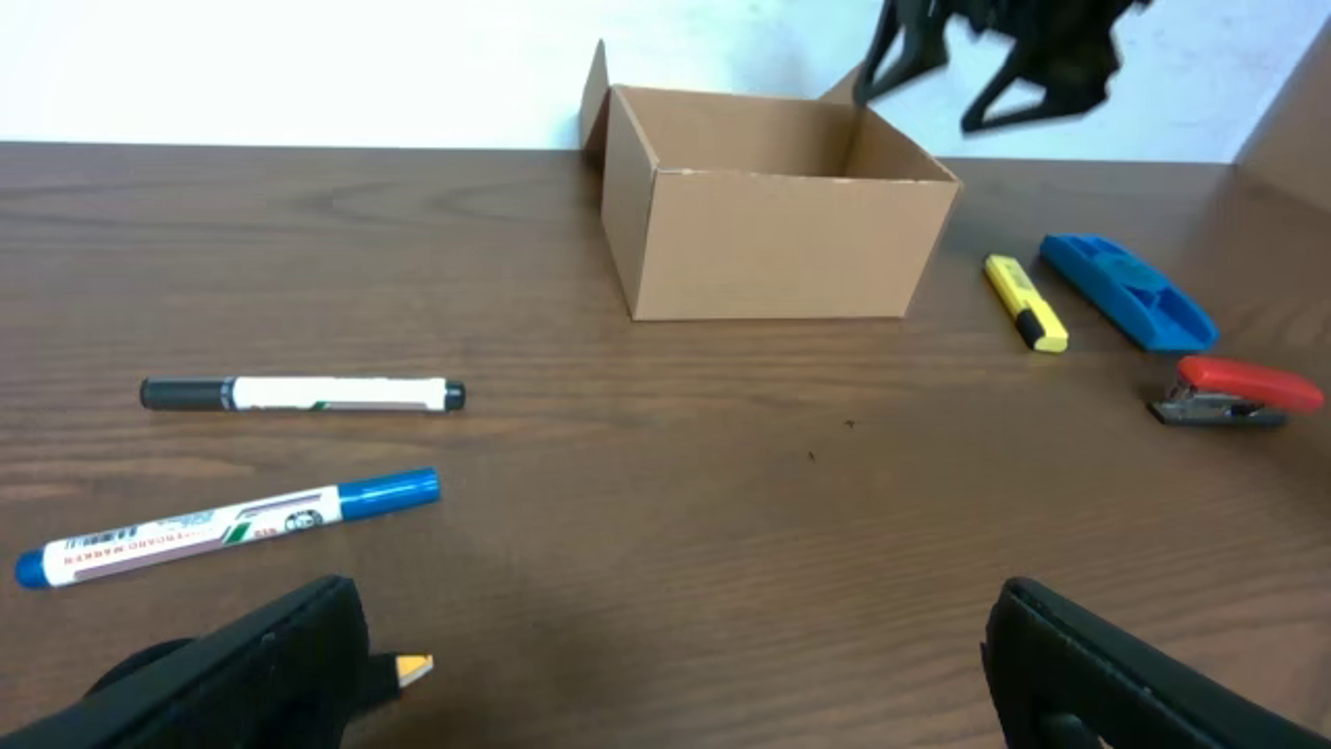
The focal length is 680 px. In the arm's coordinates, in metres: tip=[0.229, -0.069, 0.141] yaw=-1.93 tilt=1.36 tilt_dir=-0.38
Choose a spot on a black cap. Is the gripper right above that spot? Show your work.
Black cap: at (169, 394)
Spot straight below the gripper: below the image
Gap right in the image ≈ -0.209 m
Gap up in the image ≈ 0.176 m
Image right, in the arm's axes = (cos(yaw), sin(yaw)) = (cos(-1.93), sin(-1.93)) = (-0.352, -0.936)
Image up, in the arm's axes = (-sin(yaw), cos(yaw)) = (0.936, -0.352)
Move = gap right × image right + gap up × image up = -0.209 × (-0.352, -0.936) + 0.176 × (0.936, -0.352) = (0.238, 0.134) m
Target = tip + move = (0.229, -0.069) + (0.238, 0.134) = (0.467, 0.065) m
Distance to move = √(0.238² + 0.134²) = 0.273 m
Lined up (within 0.02 m)? 0.273 ≥ 0.02, so no
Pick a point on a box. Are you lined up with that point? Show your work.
Box: at (778, 200)
Spot straight below the gripper: below the image
Gap right in the image ≈ 0.068 m
Gap up in the image ≈ 0.302 m
Image right, in the arm's axes = (cos(yaw), sin(yaw)) = (cos(-1.93), sin(-1.93)) = (-0.352, -0.936)
Image up, in the arm's axes = (-sin(yaw), cos(yaw)) = (0.936, -0.352)
Move = gap right × image right + gap up × image up = 0.068 × (-0.352, -0.936) + 0.302 × (0.936, -0.352) = (0.259, -0.170) m
Target = tip + move = (0.229, -0.069) + (0.259, -0.170) = (0.488, -0.239) m
Distance to move = √(0.259² + (-0.170)²) = 0.310 m
Lined up (within 0.02 m)? 0.310 ≥ 0.02, so no
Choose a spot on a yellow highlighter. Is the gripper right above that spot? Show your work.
Yellow highlighter: at (1042, 331)
Spot straight below the gripper: below the image
Gap right in the image ≈ 0.269 m
Gap up in the image ≈ 0.319 m
Image right, in the arm's axes = (cos(yaw), sin(yaw)) = (cos(-1.93), sin(-1.93)) = (-0.352, -0.936)
Image up, in the arm's axes = (-sin(yaw), cos(yaw)) = (0.936, -0.352)
Move = gap right × image right + gap up × image up = 0.269 × (-0.352, -0.936) + 0.319 × (0.936, -0.352) = (0.204, -0.364) m
Target = tip + move = (0.229, -0.069) + (0.204, -0.364) = (0.433, -0.433) m
Distance to move = √(0.204² + (-0.364)²) = 0.417 m
Lined up (within 0.02 m)? 0.417 ≥ 0.02, so no
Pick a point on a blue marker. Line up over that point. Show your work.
Blue marker: at (109, 552)
Spot straight below the gripper: below the image
Gap right in the image ≈ -0.182 m
Gap up in the image ≈ 0.092 m
Image right, in the arm's axes = (cos(yaw), sin(yaw)) = (cos(-1.93), sin(-1.93)) = (-0.352, -0.936)
Image up, in the arm's axes = (-sin(yaw), cos(yaw)) = (0.936, -0.352)
Move = gap right × image right + gap up × image up = -0.182 × (-0.352, -0.936) + 0.092 × (0.936, -0.352) = (0.150, 0.138) m
Target = tip + move = (0.229, -0.069) + (0.150, 0.138) = (0.379, 0.069) m
Distance to move = √(0.150² + 0.138²) = 0.204 m
Lined up already (within 0.02 m)? 0.204 ≥ 0.02, so no
